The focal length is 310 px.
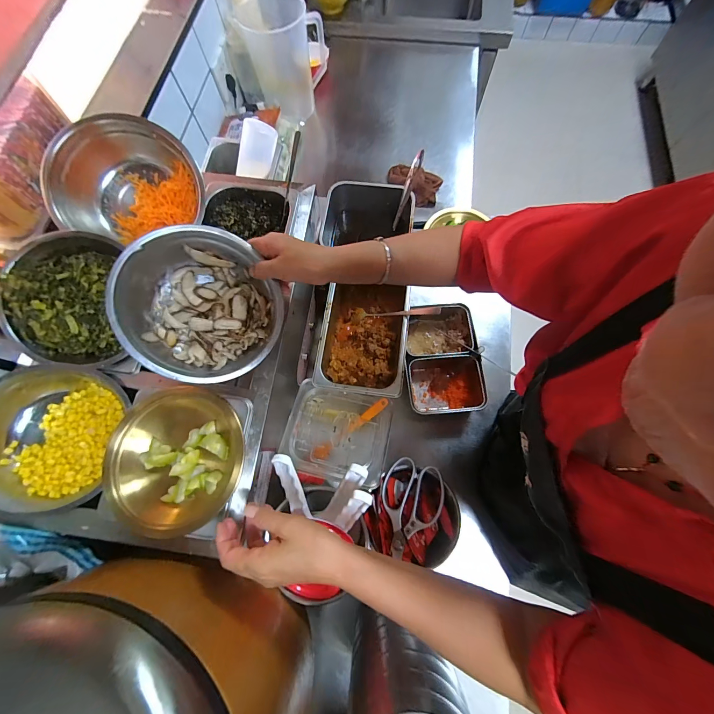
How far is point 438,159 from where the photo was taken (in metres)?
0.853

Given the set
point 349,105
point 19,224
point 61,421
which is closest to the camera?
point 61,421

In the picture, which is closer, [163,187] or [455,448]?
[163,187]

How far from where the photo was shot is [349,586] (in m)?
0.303

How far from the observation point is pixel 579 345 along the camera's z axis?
29.0 centimetres

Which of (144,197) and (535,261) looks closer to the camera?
(535,261)

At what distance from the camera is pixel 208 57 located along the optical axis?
78.0cm

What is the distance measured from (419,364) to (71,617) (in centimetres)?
57.4

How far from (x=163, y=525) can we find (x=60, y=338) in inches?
11.28

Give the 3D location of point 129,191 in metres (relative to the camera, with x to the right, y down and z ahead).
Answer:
(-0.379, -0.277, 0.519)

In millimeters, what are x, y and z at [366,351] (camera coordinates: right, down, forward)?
(20, -10, 625)

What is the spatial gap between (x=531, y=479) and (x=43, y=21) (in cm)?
90.9

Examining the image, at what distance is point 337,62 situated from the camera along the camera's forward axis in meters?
1.036

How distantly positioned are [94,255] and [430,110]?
98.8 cm

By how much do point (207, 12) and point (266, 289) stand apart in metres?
0.845

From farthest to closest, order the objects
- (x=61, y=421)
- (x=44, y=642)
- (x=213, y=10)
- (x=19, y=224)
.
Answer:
(x=213, y=10) → (x=19, y=224) → (x=61, y=421) → (x=44, y=642)

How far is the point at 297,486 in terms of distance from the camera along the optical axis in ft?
1.536

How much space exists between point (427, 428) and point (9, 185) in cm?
83.5

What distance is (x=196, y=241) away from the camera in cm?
38.8

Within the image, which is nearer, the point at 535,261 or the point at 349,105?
the point at 535,261

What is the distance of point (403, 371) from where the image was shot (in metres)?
0.568

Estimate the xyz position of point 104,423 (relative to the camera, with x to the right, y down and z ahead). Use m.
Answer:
(-0.351, 0.092, 0.432)

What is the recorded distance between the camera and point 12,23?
1.411 ft
